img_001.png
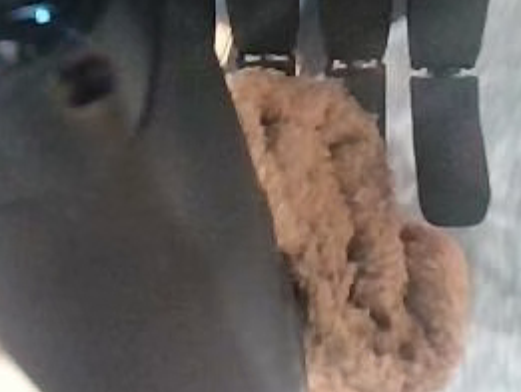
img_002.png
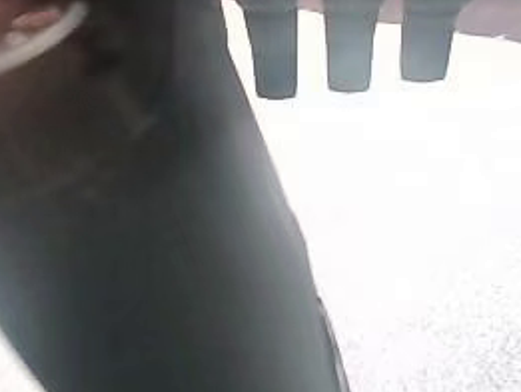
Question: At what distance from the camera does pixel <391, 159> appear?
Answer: 918 mm

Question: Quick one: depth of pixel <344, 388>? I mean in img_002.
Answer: 89 mm

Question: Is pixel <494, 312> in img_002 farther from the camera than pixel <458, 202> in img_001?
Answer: yes

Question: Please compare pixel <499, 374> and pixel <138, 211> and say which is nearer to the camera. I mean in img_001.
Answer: pixel <138, 211>

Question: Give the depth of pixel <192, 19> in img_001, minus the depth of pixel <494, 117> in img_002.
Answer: -754 mm

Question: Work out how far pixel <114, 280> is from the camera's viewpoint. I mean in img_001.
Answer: 69 mm

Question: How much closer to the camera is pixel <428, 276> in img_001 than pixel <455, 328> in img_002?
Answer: 510 mm

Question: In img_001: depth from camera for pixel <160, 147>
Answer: 62 mm

